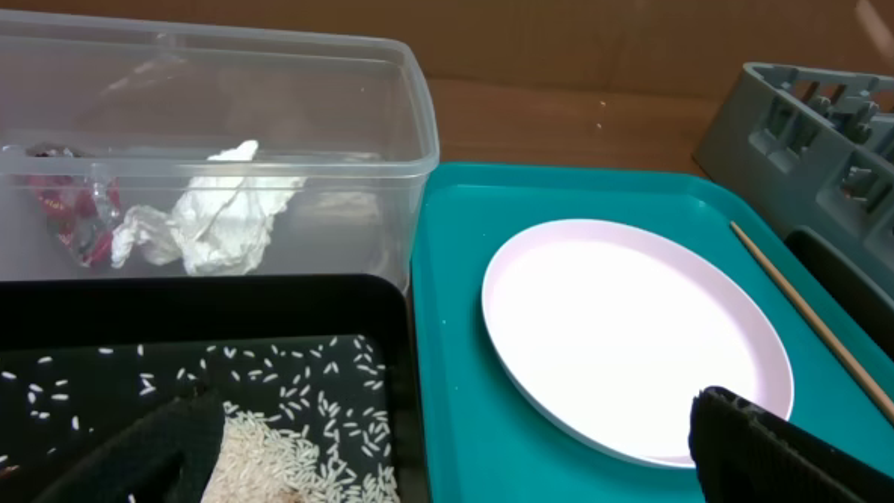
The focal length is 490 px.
Input: Tell me the sideways offset of the black tray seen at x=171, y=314 relative to the end effector.
A: 15.1 centimetres left B: 15.1 centimetres right
Output: A
Input: Relative to my fingertips, how far to the side is the round plate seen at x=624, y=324?
A: 10.8 centimetres left B: 10.8 centimetres right
Output: B
Input: Am I to the right of the white tissue, meaning I should slide left?
A: Yes B: No
Output: A
